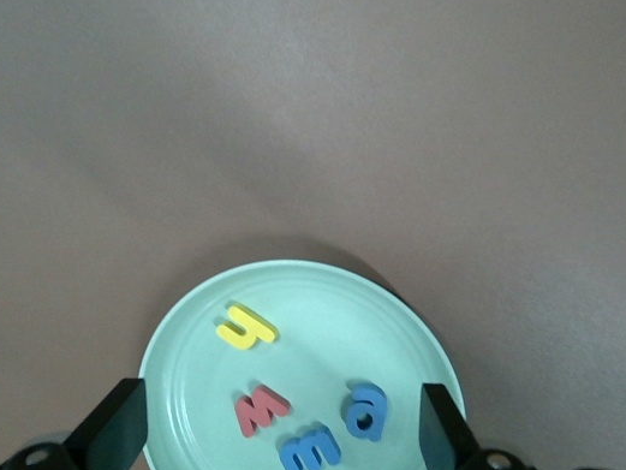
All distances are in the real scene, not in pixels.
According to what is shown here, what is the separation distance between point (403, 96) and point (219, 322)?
180 millimetres

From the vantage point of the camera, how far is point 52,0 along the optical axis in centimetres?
29.5

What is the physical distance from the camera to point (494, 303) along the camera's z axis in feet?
0.916

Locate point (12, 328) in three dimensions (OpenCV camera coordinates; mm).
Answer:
(-214, 67, 330)

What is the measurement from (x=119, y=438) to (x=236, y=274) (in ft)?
0.483

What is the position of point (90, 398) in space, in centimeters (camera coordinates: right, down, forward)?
(-15.7, 11.5, 32.8)

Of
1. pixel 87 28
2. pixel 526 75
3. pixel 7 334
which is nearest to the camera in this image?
pixel 526 75

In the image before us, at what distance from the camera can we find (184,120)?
293 mm

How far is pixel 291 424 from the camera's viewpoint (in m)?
0.304

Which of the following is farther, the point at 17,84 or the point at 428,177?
the point at 17,84

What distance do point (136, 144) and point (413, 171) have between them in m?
0.177

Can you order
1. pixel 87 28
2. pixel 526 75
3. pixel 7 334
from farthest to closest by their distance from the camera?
pixel 7 334, pixel 87 28, pixel 526 75

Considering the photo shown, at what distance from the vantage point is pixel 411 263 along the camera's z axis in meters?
0.284

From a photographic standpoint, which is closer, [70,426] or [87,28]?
[87,28]

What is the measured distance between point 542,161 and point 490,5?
0.093 meters

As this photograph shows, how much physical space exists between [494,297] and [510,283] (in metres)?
0.012

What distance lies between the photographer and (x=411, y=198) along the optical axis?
279mm

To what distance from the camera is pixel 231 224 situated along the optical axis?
11.69 inches

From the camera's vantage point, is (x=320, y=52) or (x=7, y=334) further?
(x=7, y=334)

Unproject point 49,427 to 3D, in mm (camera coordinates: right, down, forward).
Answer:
(-191, 139, 336)

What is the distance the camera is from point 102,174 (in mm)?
305

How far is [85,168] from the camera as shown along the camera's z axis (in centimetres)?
30.6

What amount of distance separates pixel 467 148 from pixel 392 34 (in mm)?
80
